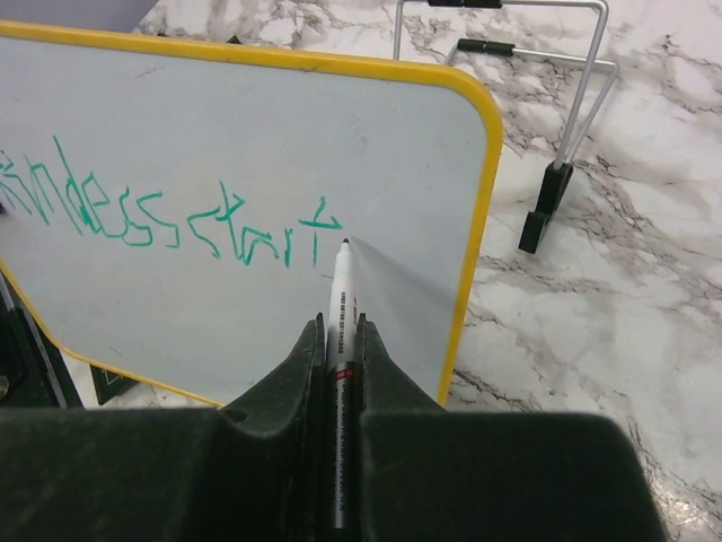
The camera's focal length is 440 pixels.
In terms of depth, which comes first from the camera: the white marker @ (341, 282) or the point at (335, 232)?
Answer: white marker @ (341, 282)
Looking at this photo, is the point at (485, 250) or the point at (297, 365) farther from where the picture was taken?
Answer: point at (485, 250)
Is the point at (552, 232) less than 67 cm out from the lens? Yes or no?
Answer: Yes
